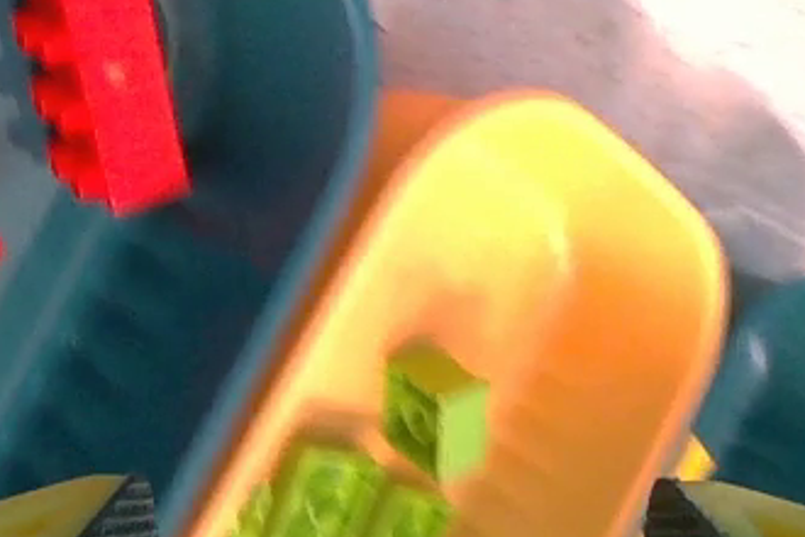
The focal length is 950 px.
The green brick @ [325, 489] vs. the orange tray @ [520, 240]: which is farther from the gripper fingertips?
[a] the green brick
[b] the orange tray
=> b
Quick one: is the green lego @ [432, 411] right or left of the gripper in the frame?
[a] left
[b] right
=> b
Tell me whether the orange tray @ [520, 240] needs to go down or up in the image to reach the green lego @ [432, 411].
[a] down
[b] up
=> a
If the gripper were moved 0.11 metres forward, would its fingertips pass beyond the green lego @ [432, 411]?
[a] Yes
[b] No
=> b
